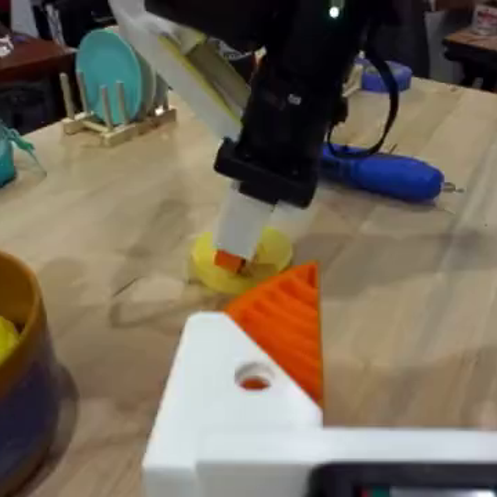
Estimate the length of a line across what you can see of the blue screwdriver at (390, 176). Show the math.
Physical span ≈ 4.5 cm
Edge pixels: (386, 195), (396, 154)
Apparent span = √((396 − 386)² + (195 − 154)²) = 42 px
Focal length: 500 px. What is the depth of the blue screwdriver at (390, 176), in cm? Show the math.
Distance from the camera = focal length × physical span ÷ apparent span = 500 × 4.5 ÷ 42 = 53.6 cm
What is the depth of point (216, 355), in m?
0.138
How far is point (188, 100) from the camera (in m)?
0.314
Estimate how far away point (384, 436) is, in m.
0.103
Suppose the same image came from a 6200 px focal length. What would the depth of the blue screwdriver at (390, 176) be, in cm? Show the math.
Distance from the camera = focal length × physical span ÷ apparent span = 6200 × 4.5 ÷ 42 = 664.3 cm
